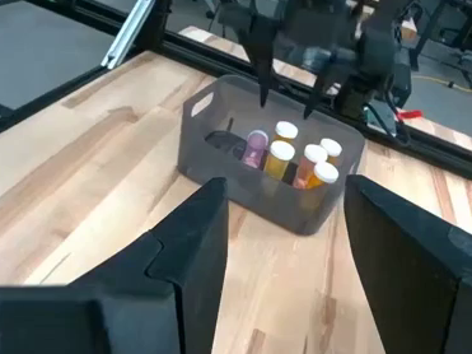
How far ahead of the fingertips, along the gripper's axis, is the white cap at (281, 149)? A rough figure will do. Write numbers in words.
three hundred nineteen millimetres
